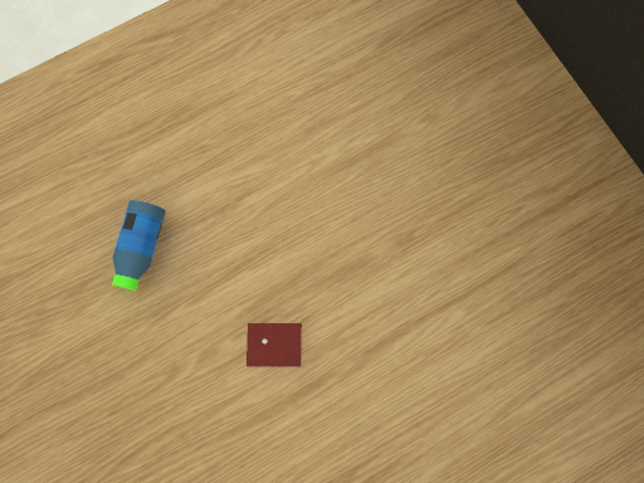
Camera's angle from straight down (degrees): 12
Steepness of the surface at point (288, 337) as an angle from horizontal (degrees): 0
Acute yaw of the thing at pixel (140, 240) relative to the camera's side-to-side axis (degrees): 78
